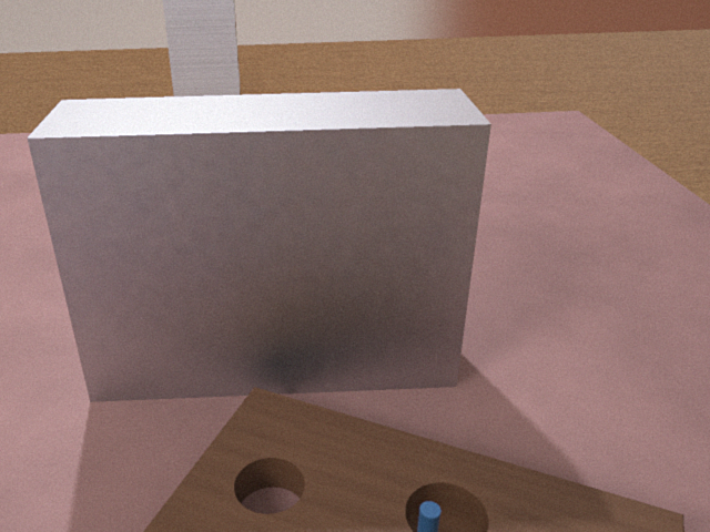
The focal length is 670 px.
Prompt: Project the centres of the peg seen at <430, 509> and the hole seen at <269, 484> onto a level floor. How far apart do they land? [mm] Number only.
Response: 60

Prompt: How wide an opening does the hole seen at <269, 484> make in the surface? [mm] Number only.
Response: 24

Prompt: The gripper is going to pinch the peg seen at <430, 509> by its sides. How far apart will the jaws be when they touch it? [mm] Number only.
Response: 5

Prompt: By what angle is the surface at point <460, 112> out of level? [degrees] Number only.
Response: 0

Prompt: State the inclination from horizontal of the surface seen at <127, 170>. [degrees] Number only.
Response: 90

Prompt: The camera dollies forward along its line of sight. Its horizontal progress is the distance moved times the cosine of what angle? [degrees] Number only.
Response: 31

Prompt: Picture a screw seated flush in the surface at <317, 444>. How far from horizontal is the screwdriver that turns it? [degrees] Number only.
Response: 90

